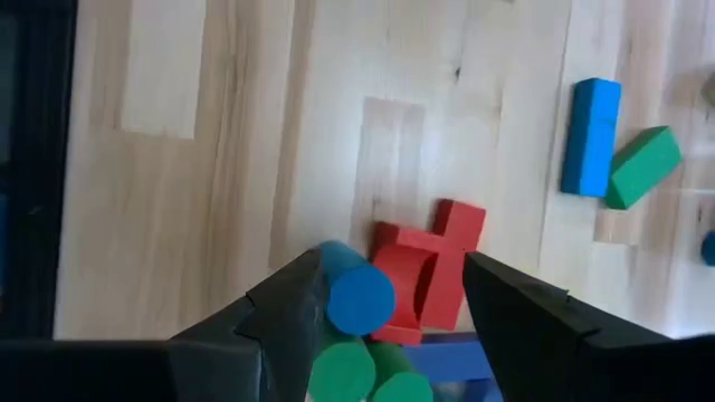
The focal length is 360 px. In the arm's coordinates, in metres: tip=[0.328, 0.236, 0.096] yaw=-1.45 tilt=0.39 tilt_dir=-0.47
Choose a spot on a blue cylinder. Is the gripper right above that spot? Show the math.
Blue cylinder: pixel (358, 299)
Where the gripper would land: (342, 230)
Error right in the image ≈ -0.004 m
Error up in the image ≈ -0.023 m
Image right, in the arm's axes = (cos(yaw), sin(yaw)) = (cos(-1.45), sin(-1.45)) = (0.121, -0.993)
Image up, in the arm's axes = (-sin(yaw), cos(yaw)) = (0.993, 0.121)
Move = error right × image right + error up × image up = -0.004 × (0.121, -0.993) + (-0.023) × (0.993, 0.121) = (-0.023, 0.001) m
Target = tip + move = (0.328, 0.236) + (-0.023, 0.001) = (0.305, 0.237) m
Distance to move = √((-0.023)² + 0.001²) = 0.023 m
Lined up (within 0.02 m)? 0.023 ≥ 0.02, so no
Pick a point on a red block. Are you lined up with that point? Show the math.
Red block: pixel (430, 274)
Where the gripper would land: (342, 230)
Error right in the image ≈ 0.049 m
Error up in the image ≈ -0.026 m
Image right, in the arm's axes = (cos(yaw), sin(yaw)) = (cos(-1.45), sin(-1.45)) = (0.121, -0.993)
Image up, in the arm's axes = (-sin(yaw), cos(yaw)) = (0.993, 0.121)
Move = error right × image right + error up × image up = 0.049 × (0.121, -0.993) + (-0.026) × (0.993, 0.121) = (-0.020, -0.052) m
Target = tip + move = (0.328, 0.236) + (-0.020, -0.052) = (0.308, 0.184) m
Distance to move = √((-0.020)² + (-0.052)²) = 0.056 m
Lined up (within 0.02 m)? 0.056 ≥ 0.02, so no
